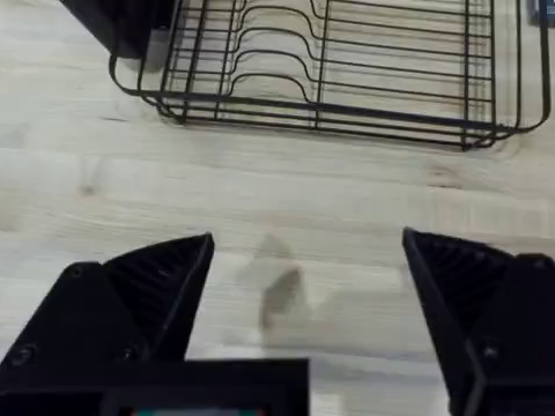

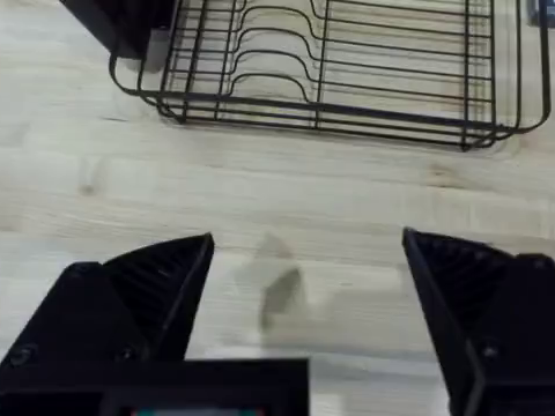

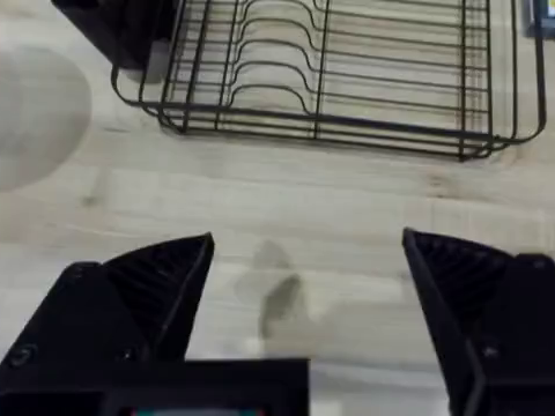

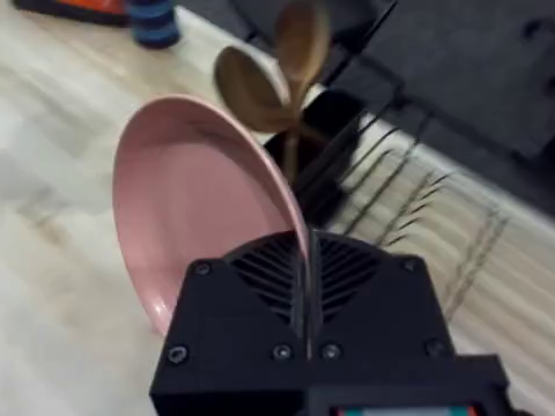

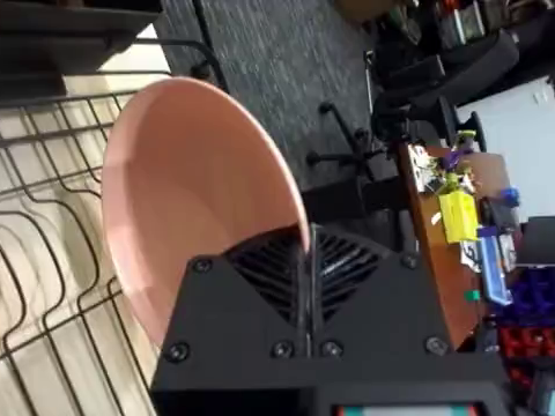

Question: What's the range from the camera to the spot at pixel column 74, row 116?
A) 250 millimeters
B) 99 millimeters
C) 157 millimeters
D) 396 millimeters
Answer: D)

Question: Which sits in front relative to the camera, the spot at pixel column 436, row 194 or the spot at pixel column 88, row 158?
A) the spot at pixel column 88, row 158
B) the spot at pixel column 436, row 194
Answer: A)

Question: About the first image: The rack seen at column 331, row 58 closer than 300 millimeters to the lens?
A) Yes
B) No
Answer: B)

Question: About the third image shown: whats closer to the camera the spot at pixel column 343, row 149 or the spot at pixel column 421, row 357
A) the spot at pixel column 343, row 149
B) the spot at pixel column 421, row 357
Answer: B)

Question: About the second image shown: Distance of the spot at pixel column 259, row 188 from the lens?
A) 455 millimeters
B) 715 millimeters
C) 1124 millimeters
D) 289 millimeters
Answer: A)

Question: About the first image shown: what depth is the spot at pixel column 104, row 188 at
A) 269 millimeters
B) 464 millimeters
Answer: B)

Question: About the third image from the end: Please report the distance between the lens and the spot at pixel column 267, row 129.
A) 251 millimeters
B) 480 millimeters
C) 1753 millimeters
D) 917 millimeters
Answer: B)

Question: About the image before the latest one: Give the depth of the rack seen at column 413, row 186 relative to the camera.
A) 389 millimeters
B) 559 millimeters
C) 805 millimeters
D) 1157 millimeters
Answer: B)

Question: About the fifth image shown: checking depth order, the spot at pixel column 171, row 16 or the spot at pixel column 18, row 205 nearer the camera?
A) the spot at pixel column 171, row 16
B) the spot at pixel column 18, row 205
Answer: B)

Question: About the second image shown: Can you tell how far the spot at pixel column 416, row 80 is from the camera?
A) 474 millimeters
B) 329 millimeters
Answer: A)

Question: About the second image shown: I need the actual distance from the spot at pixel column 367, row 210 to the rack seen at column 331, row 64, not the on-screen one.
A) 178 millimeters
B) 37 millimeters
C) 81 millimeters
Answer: A)

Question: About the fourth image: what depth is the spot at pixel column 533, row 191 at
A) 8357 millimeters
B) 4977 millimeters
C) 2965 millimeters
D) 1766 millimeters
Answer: D)

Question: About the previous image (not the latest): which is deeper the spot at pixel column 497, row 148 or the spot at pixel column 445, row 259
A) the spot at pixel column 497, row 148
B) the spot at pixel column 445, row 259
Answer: A)

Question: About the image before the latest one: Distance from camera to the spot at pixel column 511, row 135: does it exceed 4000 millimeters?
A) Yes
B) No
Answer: B)

